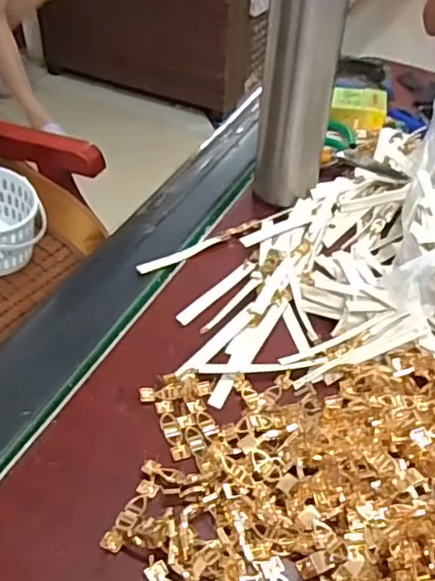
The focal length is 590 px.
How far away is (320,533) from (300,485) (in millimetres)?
34

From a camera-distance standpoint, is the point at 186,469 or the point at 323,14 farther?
the point at 323,14

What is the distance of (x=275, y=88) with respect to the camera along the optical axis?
1.841 ft

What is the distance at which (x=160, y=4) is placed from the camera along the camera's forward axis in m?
2.406

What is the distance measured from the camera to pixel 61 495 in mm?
356

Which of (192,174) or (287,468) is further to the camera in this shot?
(192,174)

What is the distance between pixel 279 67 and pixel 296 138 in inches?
2.41

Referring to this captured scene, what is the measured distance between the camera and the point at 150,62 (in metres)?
2.557

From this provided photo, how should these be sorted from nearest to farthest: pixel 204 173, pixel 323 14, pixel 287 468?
pixel 287 468 → pixel 323 14 → pixel 204 173

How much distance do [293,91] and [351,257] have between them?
157mm

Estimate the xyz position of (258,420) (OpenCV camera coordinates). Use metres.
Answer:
(0.028, 0.088, 0.392)

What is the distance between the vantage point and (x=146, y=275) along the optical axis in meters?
0.524

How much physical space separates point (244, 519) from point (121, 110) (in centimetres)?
256.3

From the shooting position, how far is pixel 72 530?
0.337 metres

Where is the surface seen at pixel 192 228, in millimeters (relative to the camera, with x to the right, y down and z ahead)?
(-22, -54, 590)

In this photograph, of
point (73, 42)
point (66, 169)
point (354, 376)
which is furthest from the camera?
point (73, 42)

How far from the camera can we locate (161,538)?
318 millimetres

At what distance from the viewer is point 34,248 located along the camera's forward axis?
0.941 meters

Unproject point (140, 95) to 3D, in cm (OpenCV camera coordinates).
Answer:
(-30.4, -75.8, 266.3)

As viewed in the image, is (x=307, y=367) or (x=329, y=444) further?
(x=307, y=367)

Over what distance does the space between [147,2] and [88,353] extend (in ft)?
7.277

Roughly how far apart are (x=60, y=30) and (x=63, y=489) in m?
2.488

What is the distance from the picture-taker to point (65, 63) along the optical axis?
102.96 inches
